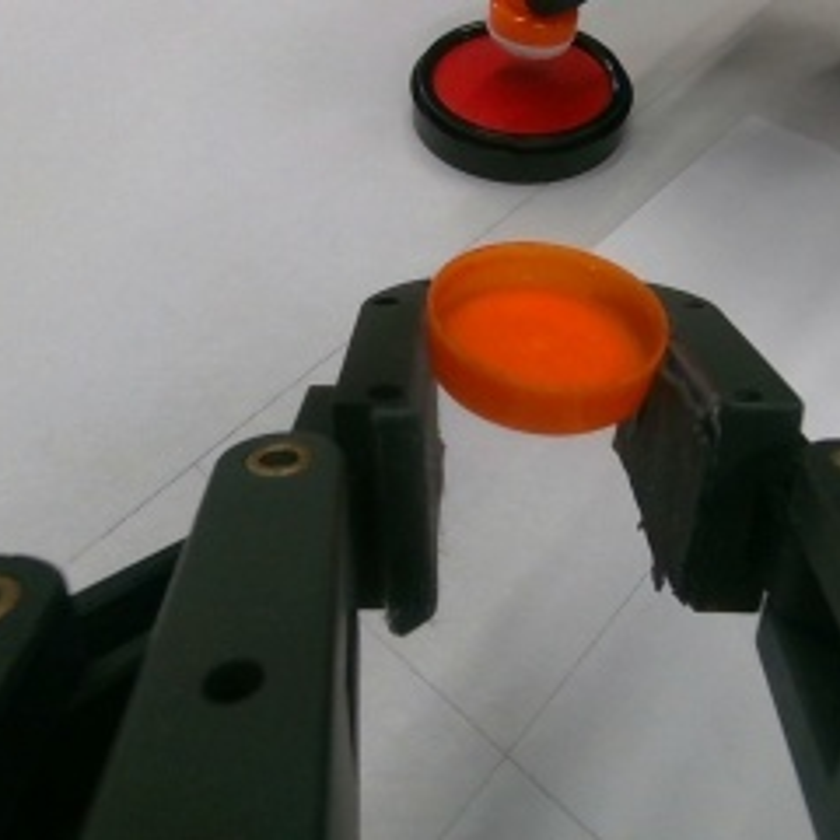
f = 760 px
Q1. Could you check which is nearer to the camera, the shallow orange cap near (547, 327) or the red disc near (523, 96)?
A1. the shallow orange cap

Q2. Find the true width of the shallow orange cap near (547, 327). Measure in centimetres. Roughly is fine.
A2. 3 centimetres

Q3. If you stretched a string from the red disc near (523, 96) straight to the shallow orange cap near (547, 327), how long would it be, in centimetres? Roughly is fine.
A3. 15 centimetres

